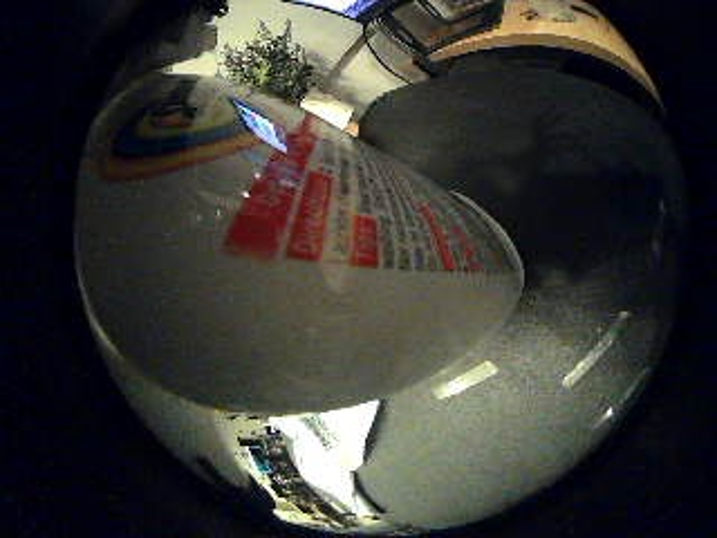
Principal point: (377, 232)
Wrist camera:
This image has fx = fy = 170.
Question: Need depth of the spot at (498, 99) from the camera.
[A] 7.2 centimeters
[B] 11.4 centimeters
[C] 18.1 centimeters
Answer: [B]

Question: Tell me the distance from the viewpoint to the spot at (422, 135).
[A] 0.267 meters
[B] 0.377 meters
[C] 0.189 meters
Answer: [C]

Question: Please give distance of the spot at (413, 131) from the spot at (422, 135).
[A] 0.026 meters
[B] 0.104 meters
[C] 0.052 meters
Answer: [A]

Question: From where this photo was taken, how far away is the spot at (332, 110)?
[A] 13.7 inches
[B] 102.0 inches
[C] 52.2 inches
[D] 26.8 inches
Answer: [A]

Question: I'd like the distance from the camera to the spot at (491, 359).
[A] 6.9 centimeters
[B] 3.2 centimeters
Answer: [A]

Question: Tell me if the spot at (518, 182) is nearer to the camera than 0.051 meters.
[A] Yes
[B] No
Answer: [B]

